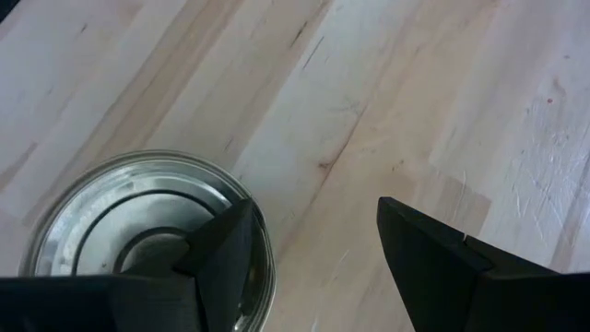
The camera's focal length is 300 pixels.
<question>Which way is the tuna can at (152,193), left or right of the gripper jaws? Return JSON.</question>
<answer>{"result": "left"}</answer>
